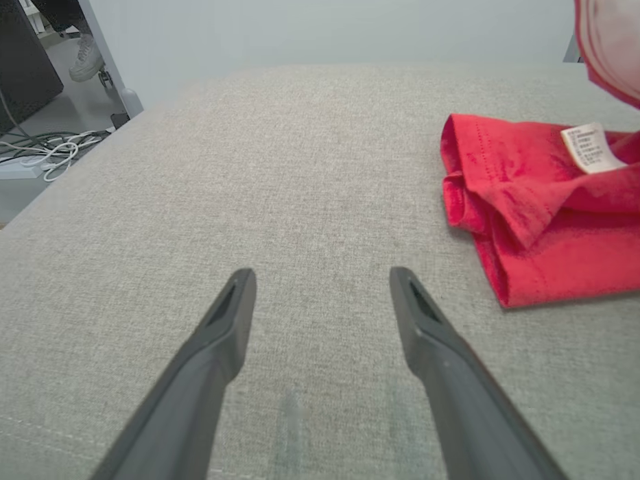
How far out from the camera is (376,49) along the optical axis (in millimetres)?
683

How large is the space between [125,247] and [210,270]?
0.217 feet

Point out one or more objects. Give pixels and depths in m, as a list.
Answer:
- white care label (590, 147): 0.172 m

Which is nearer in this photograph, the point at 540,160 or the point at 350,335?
the point at 350,335

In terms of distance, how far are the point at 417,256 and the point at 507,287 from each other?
0.153ft

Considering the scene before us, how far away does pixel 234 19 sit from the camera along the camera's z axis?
0.696 meters

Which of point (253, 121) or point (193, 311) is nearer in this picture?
point (193, 311)

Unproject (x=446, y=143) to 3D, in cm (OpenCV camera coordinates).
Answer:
(8.5, -6.5, 22.5)

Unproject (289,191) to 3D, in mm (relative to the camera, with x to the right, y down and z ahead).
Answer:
(-20, -33, 230)

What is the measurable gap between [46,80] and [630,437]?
211.5 centimetres

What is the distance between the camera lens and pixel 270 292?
178 mm

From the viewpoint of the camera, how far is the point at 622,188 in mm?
155

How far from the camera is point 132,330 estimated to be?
17.5cm

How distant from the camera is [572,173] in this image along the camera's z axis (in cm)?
17.4

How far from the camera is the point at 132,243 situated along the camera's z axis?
21.7 centimetres

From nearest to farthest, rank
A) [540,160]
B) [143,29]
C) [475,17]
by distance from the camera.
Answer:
[540,160] < [475,17] < [143,29]

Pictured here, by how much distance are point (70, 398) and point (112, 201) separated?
14.7 cm

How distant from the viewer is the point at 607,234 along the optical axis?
16.2cm
